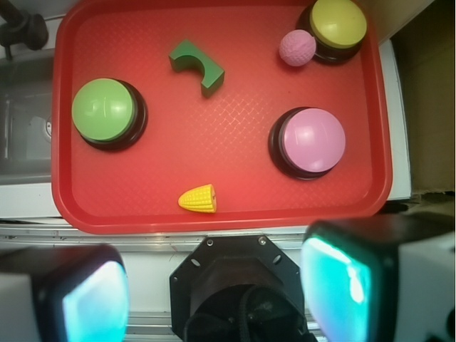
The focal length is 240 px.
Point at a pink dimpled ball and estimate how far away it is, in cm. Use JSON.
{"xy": [297, 48], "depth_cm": 27.9}
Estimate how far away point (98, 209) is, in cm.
29.5
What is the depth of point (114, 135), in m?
0.268
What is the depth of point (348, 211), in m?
0.290
